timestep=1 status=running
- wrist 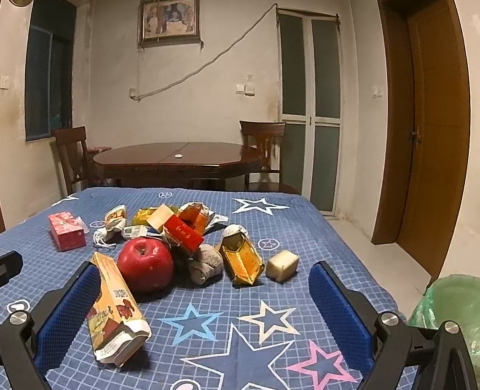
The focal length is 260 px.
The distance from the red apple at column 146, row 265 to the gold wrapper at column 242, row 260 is 13.8 centimeters.
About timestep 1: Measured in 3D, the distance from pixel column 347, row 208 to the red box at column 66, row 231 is 254.0 centimeters.
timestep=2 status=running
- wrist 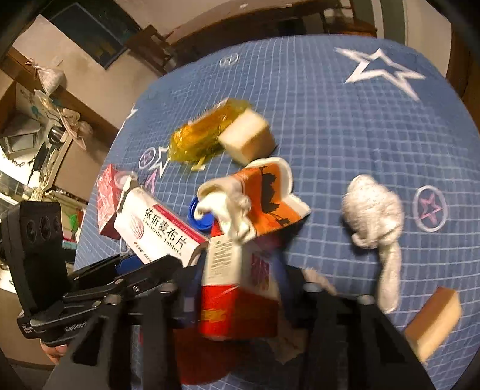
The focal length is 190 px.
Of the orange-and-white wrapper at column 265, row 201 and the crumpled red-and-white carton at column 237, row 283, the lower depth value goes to the crumpled red-and-white carton.
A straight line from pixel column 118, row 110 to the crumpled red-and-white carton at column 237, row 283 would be 153.6 centimeters long.
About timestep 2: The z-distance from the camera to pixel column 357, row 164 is 15.2 centimeters.
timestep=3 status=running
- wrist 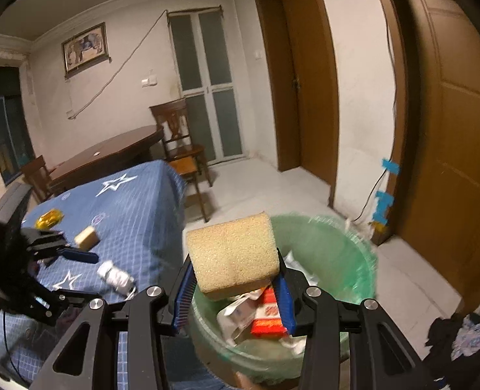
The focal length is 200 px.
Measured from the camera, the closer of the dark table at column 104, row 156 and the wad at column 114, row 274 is the wad.
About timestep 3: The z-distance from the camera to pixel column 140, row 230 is 31.5 centimeters.
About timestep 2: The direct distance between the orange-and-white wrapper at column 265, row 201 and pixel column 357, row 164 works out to 10.0 centimeters.
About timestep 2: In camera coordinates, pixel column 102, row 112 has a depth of 96.9 centimeters.
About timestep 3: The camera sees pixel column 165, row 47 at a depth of 163.5 centimeters.
